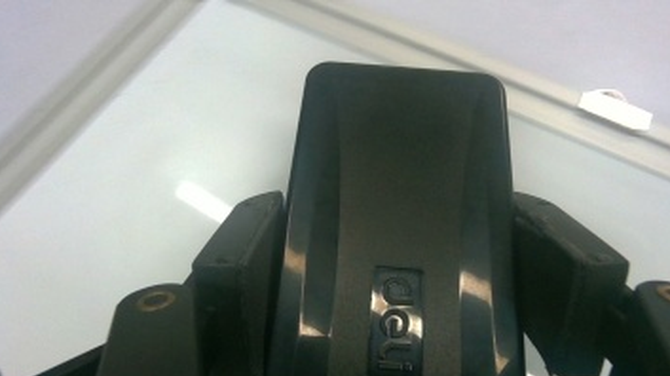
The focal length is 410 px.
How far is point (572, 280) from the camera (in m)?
0.068
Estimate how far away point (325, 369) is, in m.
0.072
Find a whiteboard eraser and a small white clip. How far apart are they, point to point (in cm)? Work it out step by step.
Whiteboard eraser: pixel (397, 236), depth ≈ 8.2 cm
Small white clip: pixel (615, 107), depth ≈ 13.5 cm
Offset in the image plane ≈ 8.7 cm
Depth offset = 13.5 - 8.2 = 5.3 cm
Distance = √(offset in the image plane² + depth offset²) = √(8.7² + 5.3²) = 10.2 cm
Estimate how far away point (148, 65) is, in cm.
14.4
